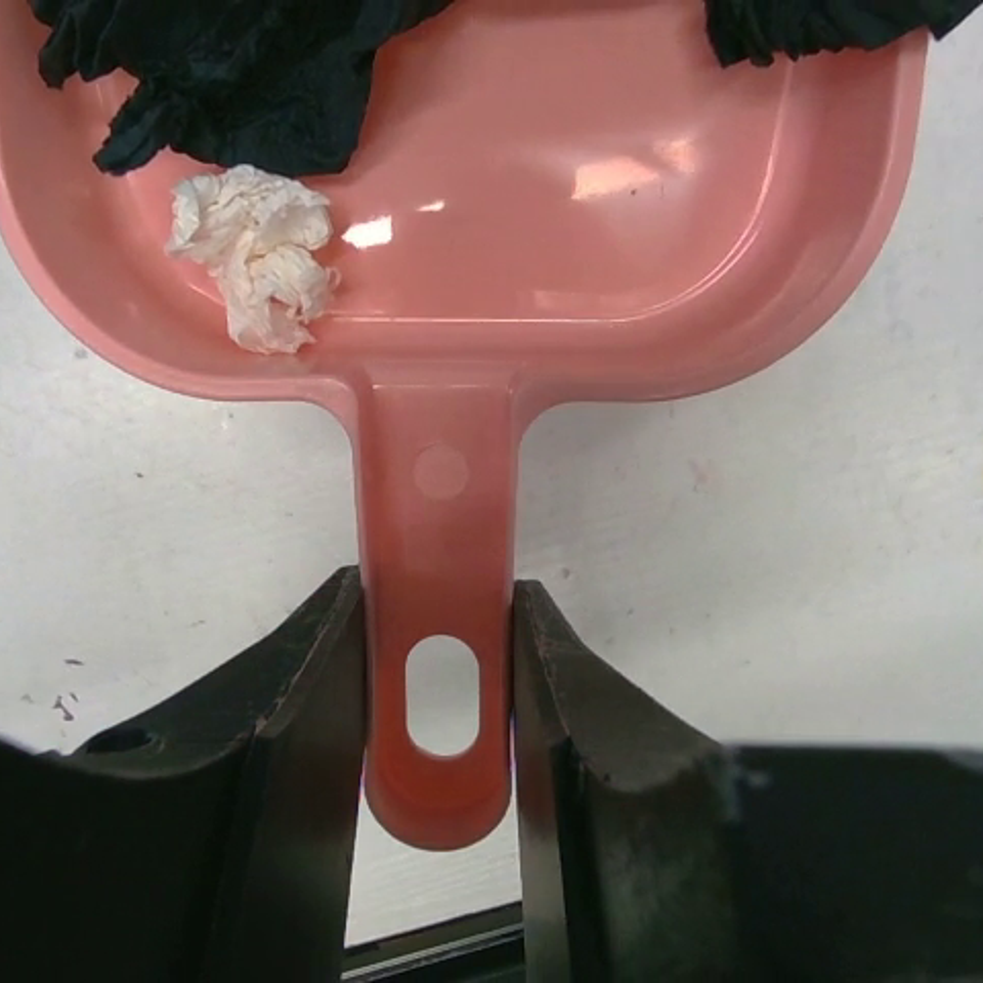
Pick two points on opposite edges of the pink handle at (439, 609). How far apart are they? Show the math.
True span ≈ 8.0 cm
Edge pixels: (439, 386), (439, 848)
Span in pixels = 848 - 386 = 462 px
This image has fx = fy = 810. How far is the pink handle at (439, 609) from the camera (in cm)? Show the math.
Distance from the camera = focal length × true span / span in pixels = 810 × 8.0 / 462 = 14.0 cm
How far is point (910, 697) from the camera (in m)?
0.268
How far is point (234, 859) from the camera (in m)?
0.060
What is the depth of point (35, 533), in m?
0.250
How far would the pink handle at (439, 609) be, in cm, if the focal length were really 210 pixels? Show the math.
Distance from the camera = focal length × true span / span in pixels = 210 × 8.0 / 462 = 3.6 cm
